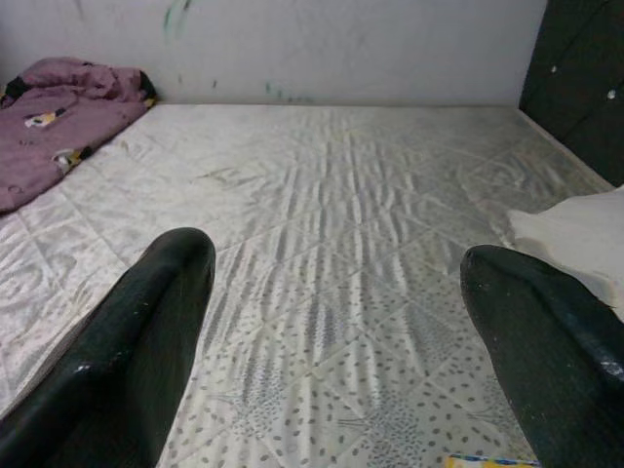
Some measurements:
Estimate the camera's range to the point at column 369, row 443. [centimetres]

42.9

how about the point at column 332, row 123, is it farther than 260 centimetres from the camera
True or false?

False

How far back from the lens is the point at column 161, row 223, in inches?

30.9

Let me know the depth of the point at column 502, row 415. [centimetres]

45.6

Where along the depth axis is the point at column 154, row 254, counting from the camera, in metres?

0.082

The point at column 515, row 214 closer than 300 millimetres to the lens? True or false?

False

